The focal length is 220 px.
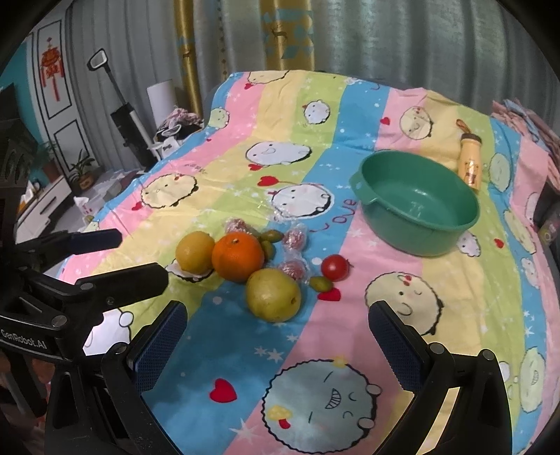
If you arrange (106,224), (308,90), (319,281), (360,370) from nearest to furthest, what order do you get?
(360,370)
(319,281)
(106,224)
(308,90)

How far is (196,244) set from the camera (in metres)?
0.26

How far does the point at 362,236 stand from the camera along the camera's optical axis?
0.30 meters

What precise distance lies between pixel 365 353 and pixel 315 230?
0.19 m

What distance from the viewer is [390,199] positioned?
1.153ft

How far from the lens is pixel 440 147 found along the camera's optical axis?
1.328 feet

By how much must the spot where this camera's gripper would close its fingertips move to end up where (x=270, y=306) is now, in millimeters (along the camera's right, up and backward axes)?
(-9, -26, -69)

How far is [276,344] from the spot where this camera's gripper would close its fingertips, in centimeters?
10.3

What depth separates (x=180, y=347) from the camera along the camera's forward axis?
7.89 inches

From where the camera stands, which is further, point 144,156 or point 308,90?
point 144,156

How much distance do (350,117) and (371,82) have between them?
145mm

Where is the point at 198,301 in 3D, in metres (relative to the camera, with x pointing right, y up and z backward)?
(-0.097, -0.076, -0.245)

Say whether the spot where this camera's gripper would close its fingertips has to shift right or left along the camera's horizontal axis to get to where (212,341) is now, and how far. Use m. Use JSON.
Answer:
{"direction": "left", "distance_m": 0.072}

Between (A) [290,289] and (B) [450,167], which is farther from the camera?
(B) [450,167]

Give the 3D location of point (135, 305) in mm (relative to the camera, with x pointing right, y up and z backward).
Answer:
(-195, -90, -238)

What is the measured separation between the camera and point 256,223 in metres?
0.34

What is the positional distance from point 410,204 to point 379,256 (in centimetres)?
14.9

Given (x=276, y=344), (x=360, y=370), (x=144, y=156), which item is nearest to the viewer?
(x=360, y=370)

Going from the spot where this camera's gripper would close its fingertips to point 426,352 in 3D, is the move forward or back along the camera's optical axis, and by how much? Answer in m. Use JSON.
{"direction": "back", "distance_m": 0.069}

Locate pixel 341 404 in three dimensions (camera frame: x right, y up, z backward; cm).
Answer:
(5.9, -15.3, -15.1)

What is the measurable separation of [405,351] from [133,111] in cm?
159.3

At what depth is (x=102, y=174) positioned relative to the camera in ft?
5.50

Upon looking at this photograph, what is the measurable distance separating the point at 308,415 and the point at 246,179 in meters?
0.42

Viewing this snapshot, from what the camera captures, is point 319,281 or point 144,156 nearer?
point 319,281

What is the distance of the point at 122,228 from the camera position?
36.1cm

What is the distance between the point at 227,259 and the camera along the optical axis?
24.5 cm

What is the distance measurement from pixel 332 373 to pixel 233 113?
28.52 inches
